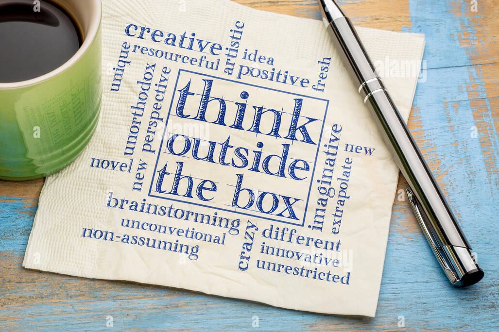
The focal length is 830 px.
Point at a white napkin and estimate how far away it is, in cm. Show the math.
Location: (244, 173)
Opposite edges: (90, 144), (396, 173)
Size in pixels = √((396 - 90)² + (173 - 144)²) = 307 px
True size ≈ 13.2 cm
Distance from the camera = focal length · true size / size in pixels = 830 · 13.2 / 307 = 35.7 cm
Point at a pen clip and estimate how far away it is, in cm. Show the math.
Location: (432, 238)
Opposite edges: (406, 188), (455, 282)
Size in pixels = √((455 - 406)² + (282 - 188)²) = 106 px
True size ≈ 4.5 cm
Distance from the camera = focal length · true size / size in pixels = 830 · 4.5 / 106 = 35.2 cm
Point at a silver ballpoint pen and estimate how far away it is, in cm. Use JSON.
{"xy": [403, 151], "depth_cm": 35.5}
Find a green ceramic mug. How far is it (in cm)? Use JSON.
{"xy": [11, 107], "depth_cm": 30.0}
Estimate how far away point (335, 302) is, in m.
0.340
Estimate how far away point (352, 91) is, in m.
0.367
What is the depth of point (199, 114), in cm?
36.3
